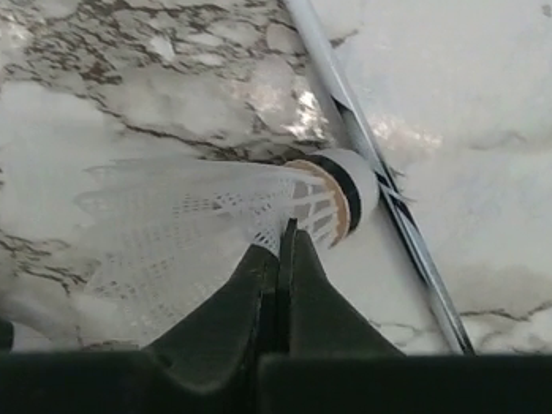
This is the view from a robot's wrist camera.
Q1. If you stretched a string from the surface at (332, 84) straight to the shuttlecock @ (211, 233), how long would it be? Measure in centimetres. Reply in plain English.
A1. Best guess: 5.8 cm.

Q2. Estimate the distance from the camera to the surface at (435, 319). Measure in centimetres. Reply in plain English.
A2. It's 21.9 cm away.

Q3. Tell me how far into the scene the shuttlecock @ (211, 233) sits, measured from the camera. Measure in centimetres. Reply in plain English.
A3. Around 18.9 cm.

Q4. Distance of the surface at (149, 5) from the lens? Measure in centimetres. Reply in plain English.
A4. Estimated at 17.0 cm.

Q5. From this vantage point, how far off is the surface at (331, 54)? Measure in centimetres. Reply in plain English.
A5. Somewhere near 18.4 cm.

Q6. distance between the surface at (86, 179) and the surface at (331, 54)? Measure in centimetres. Reply in plain English.
A6. The distance is about 8.0 cm.

